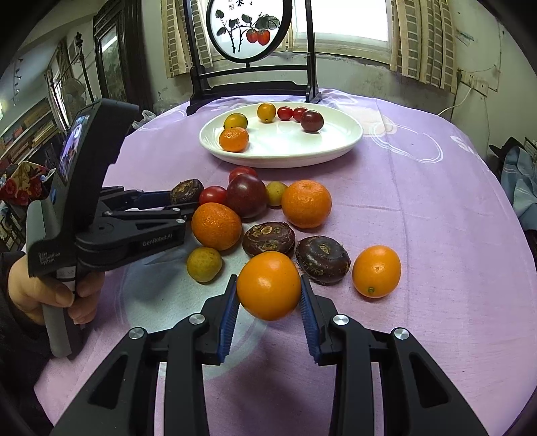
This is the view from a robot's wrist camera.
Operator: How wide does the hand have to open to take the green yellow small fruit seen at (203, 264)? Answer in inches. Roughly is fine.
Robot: 1 in
